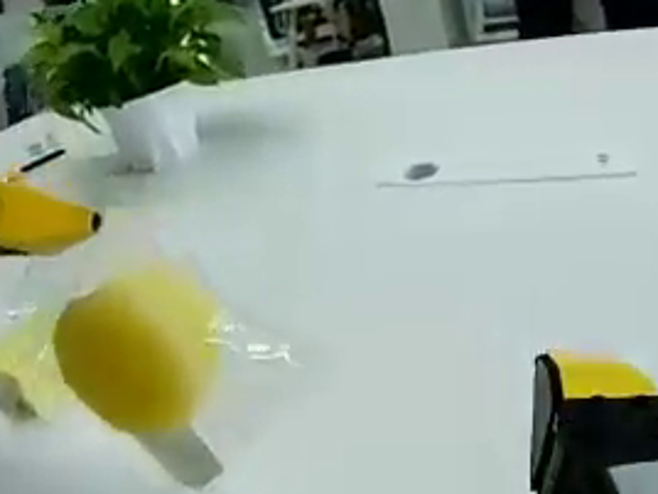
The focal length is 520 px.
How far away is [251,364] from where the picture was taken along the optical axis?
14.93 inches

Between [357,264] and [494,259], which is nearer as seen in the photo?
[494,259]

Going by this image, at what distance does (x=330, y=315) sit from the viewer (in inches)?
16.27

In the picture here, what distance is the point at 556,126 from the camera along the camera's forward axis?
614 millimetres

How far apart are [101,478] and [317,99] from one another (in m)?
0.85

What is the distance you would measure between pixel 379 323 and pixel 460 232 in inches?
5.30

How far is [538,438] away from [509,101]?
713 millimetres

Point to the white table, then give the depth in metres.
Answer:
(543,271), 0.391 metres

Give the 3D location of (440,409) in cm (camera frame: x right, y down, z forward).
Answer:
(7.1, 10.1, 30.6)

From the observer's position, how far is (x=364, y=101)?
2.976 feet

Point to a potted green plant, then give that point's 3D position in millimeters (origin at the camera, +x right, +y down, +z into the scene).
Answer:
(126,50), at (-280, -271, 644)

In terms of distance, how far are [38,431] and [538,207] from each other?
0.47m

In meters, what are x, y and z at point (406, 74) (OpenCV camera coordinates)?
(0.164, -0.339, 1.001)

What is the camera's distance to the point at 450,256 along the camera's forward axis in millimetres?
443

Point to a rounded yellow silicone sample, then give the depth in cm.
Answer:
(138, 350), 17.9 cm

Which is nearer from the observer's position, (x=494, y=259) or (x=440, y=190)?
(x=494, y=259)

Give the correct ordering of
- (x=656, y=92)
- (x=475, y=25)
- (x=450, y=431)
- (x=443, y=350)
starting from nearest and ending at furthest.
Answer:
(x=450, y=431) < (x=443, y=350) < (x=656, y=92) < (x=475, y=25)

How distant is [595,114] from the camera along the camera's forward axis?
0.61m

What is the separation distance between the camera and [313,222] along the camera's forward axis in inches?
21.92

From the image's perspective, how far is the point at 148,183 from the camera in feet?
2.56
